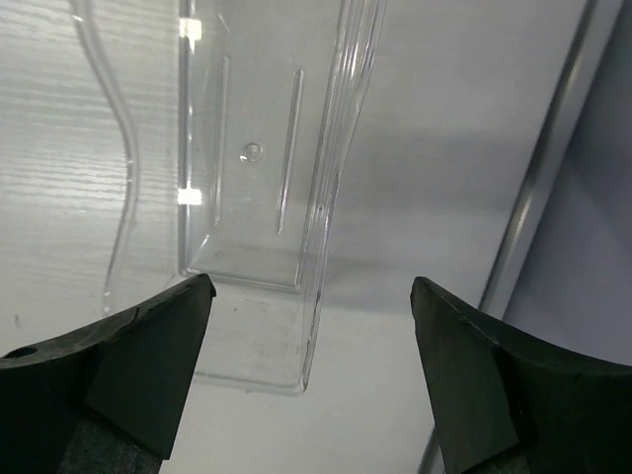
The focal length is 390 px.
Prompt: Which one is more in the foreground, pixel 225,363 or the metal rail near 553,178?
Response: the metal rail near 553,178

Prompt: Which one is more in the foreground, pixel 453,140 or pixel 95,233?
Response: pixel 453,140

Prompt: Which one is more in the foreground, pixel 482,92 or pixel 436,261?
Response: pixel 482,92

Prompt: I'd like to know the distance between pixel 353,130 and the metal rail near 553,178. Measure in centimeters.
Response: 9.7cm

